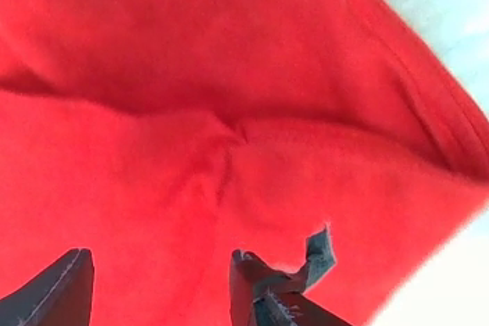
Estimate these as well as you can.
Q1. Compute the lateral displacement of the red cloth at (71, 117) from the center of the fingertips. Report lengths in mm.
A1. 29 millimeters left

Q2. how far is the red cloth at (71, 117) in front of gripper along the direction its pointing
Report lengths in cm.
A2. 5 centimeters

